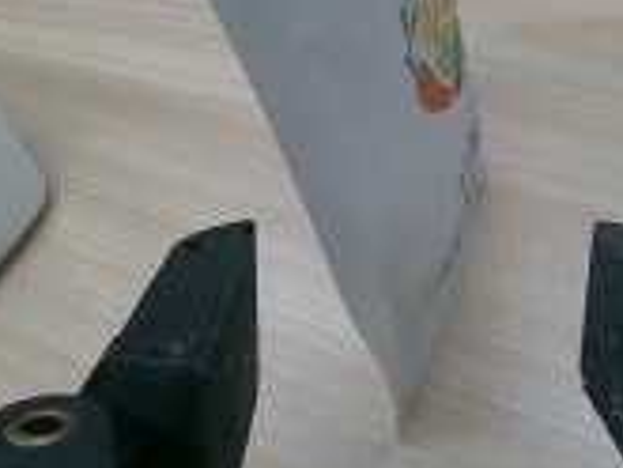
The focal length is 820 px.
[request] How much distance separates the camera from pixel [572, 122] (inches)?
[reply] ~7.8 in
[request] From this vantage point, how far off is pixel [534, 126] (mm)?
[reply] ~201 mm
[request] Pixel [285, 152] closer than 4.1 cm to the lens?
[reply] No
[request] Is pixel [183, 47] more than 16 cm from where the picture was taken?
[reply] Yes
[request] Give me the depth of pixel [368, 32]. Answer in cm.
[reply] ~10.7 cm
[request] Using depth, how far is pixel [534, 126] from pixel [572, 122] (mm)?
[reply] ~9 mm
